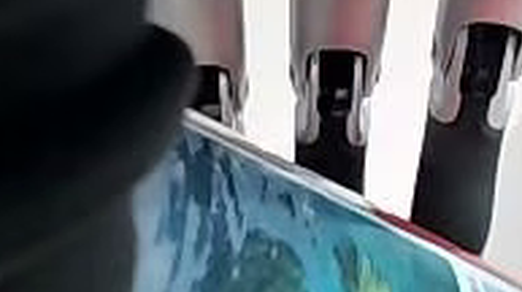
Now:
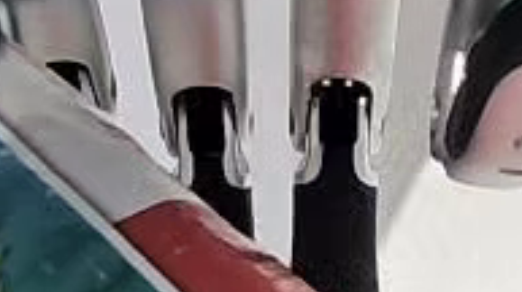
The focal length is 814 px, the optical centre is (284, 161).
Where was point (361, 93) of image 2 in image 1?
on the gripper
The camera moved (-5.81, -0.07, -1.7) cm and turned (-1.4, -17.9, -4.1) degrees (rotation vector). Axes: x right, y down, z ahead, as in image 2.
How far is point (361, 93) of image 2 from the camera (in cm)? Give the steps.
Same point in image 1: it moves with the camera, so can't triangulate
Depth: about 14.6 cm
